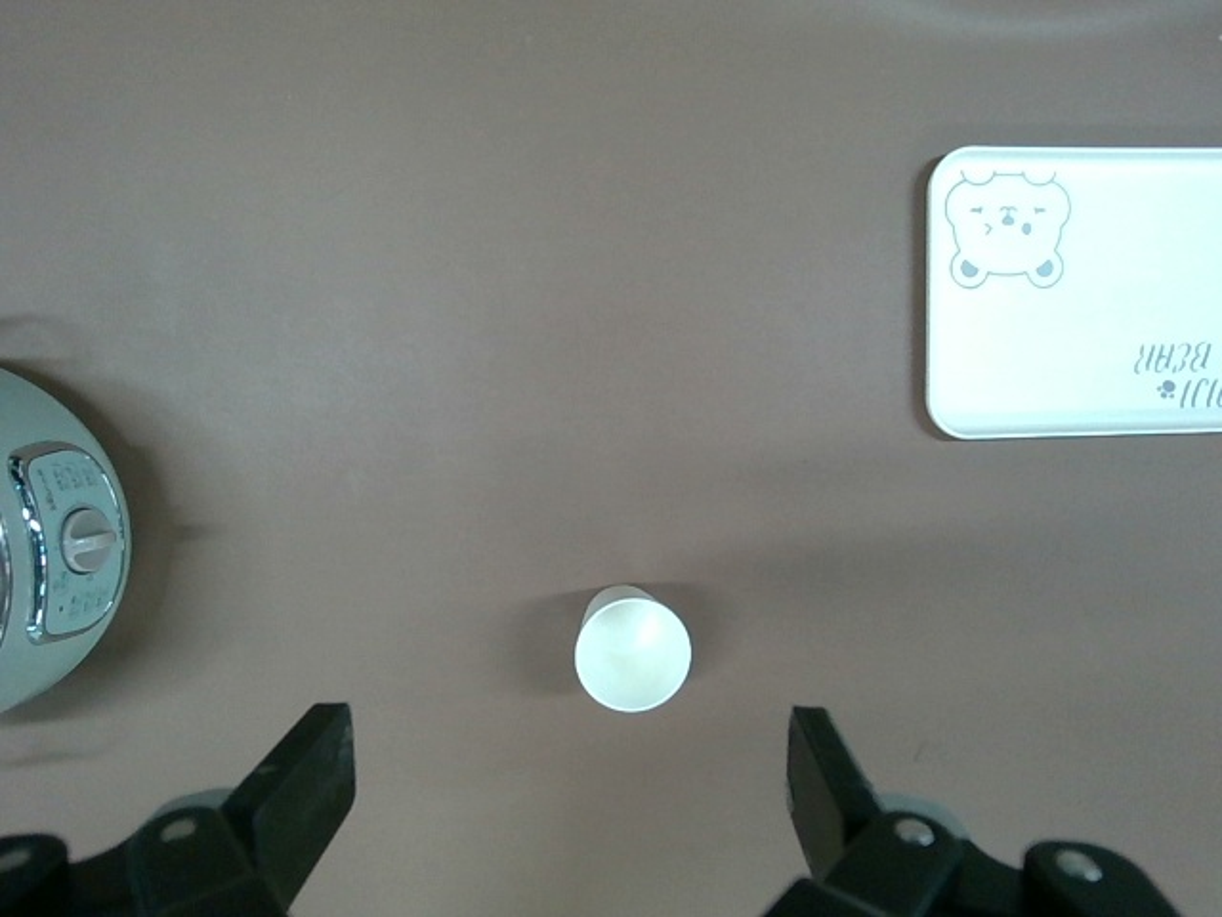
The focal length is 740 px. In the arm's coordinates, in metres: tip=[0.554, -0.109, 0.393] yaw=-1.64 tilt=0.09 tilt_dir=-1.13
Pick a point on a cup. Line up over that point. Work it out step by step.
Cup: pixel (634, 644)
Spot straight below the gripper: (561, 527)
Offset right in the picture ≈ 0.046 m
Offset up in the picture ≈ -0.068 m
Picture right, in the arm's axes = (cos(yaw), sin(yaw)) = (cos(-1.64), sin(-1.64)) = (-0.069, -0.998)
Picture up, in the arm's axes = (-sin(yaw), cos(yaw)) = (0.998, -0.069)
Move = offset right × picture right + offset up × picture up = 0.046 × (-0.069, -0.998) + (-0.068) × (0.998, -0.069) = (-0.071, -0.041) m
Target = tip + move = (0.554, -0.109) + (-0.071, -0.041) = (0.483, -0.150) m
Distance to move = √((-0.071)² + (-0.041)²) = 0.082 m
Lined up before moving (within 0.02 m)? 0.082 ≥ 0.02, so no
